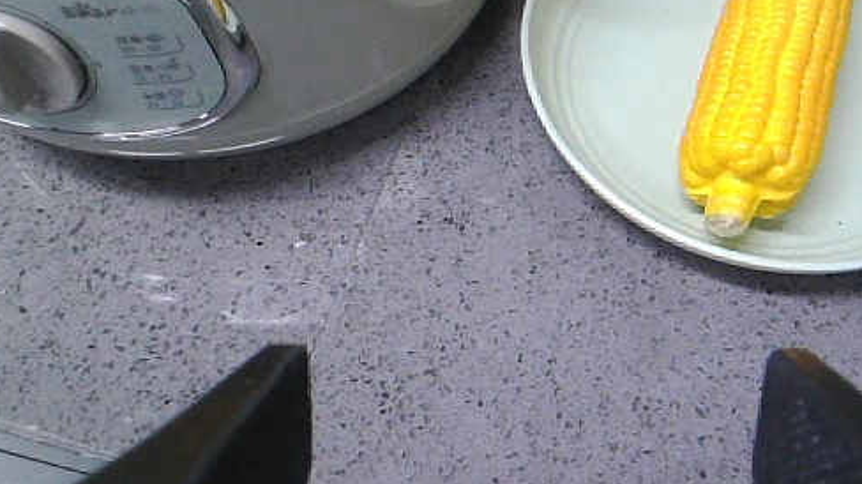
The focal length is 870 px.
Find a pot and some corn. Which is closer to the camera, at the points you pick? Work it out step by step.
Pot: pixel (237, 4), depth ≈ 25.8 cm
Corn: pixel (751, 142), depth ≈ 29.6 cm
Comparison: 25.8 < 29.6
Closer: pot
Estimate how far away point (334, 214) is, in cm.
33.3
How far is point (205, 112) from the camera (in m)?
0.28
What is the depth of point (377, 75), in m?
0.31
